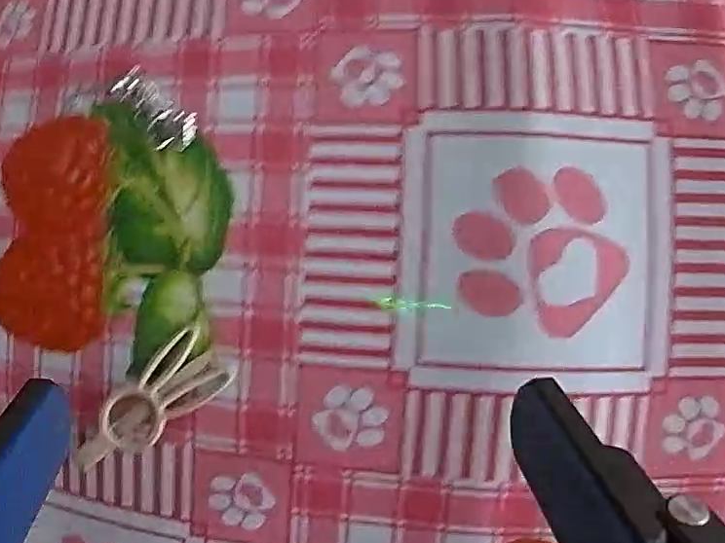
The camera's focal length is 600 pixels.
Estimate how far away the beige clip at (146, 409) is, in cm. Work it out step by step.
Real span ≈ 1.7 cm
Endpoints: (124, 385), (164, 428)
Apparent span = √((164 - 124)² + (428 - 385)²) = 59 px
Distance = focal length × real span / apparent span = 600 × 1.7 / 59 = 17.3 cm
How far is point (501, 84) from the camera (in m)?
0.155
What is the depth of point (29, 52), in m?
0.194
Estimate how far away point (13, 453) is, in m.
0.086
